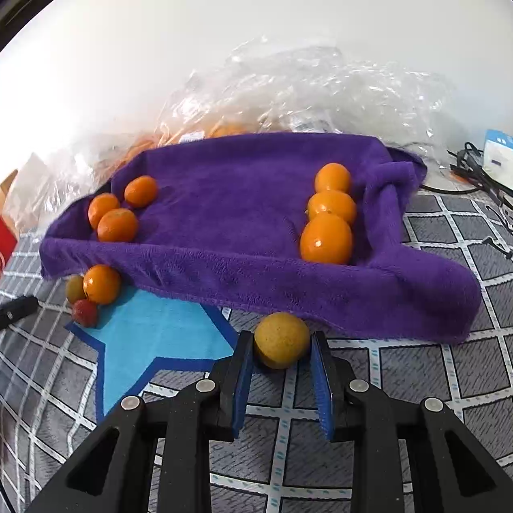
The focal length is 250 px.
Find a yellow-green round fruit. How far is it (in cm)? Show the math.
Location: (282, 340)
Endpoints: (257, 355), (304, 323)
Size in pixels = √((304 - 257)² + (355 - 323)²) = 57 px
True size ≈ 2.6 cm
Depth = focal length · true size / size in pixels = 250 · 2.6 / 57 = 11.4 cm
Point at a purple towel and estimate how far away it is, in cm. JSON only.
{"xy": [217, 238], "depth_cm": 18.9}
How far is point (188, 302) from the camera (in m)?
0.15
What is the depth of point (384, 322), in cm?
11.7
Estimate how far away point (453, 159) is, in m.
0.27
